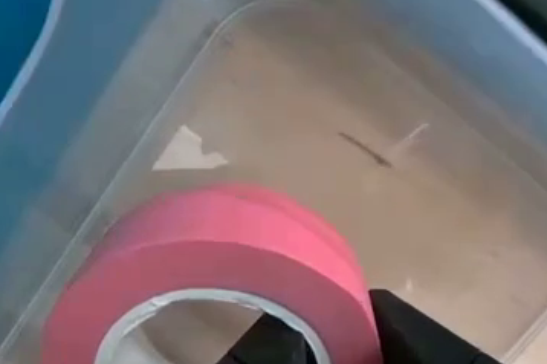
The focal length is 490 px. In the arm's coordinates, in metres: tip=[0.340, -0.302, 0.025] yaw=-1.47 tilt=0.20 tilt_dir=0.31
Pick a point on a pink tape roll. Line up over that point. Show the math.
Pink tape roll: at (228, 239)
Where the gripper would land: (344, 307)
Offset right in the image ~ -0.021 m
Offset up in the image ~ 0.021 m
Image right, in the arm's axes = (cos(yaw), sin(yaw)) = (cos(-1.47), sin(-1.47)) = (0.101, -0.995)
Image up, in the arm's axes = (-sin(yaw), cos(yaw)) = (0.995, 0.101)
Move = offset right * image right + offset up * image up = -0.021 * (0.101, -0.995) + 0.021 * (0.995, 0.101) = (0.019, 0.023) m
Goal = tip + move = (0.340, -0.302) + (0.019, 0.023) = (0.359, -0.279) m
Length of the move = sqrt(0.019**2 + 0.023**2) = 0.030 m
Already lined up (within 0.02 m)? 0.030 >= 0.02, so no
